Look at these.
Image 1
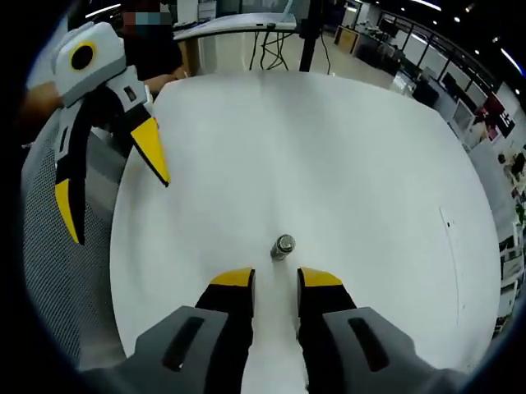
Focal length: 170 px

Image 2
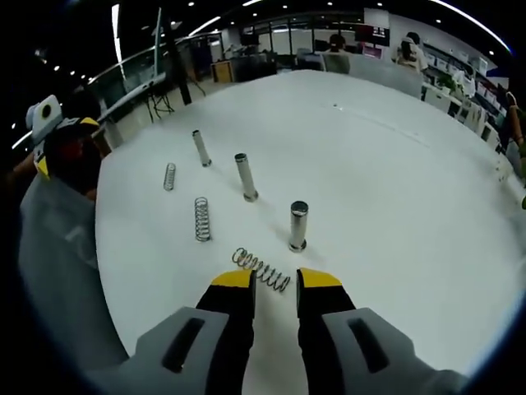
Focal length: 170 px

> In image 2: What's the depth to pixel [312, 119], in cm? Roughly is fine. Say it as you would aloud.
Thirty-three centimetres.
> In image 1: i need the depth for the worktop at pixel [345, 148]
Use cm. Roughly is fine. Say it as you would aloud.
Twenty-seven centimetres.
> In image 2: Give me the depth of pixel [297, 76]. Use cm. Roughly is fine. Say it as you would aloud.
Seventy-three centimetres.
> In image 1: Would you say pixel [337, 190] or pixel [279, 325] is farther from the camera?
Pixel [337, 190].
